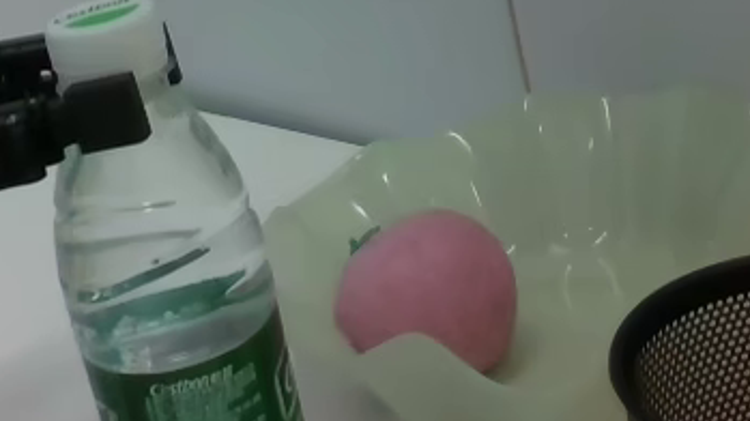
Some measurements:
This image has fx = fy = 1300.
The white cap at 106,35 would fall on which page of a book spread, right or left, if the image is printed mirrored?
Right.
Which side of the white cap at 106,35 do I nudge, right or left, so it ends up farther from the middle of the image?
Right.
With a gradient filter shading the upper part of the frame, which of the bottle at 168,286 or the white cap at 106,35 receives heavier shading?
The white cap.
